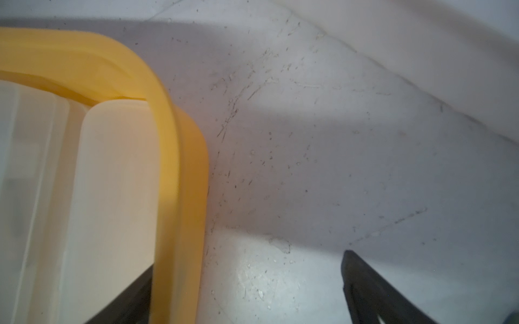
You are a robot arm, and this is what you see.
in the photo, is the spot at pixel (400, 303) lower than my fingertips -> yes
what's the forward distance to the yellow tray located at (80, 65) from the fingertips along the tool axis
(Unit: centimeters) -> 3.7 cm
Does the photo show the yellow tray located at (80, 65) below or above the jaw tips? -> above
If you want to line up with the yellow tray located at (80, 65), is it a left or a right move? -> left
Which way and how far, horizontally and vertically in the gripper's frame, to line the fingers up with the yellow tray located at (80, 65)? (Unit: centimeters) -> 8.9 cm left, then 8.6 cm up
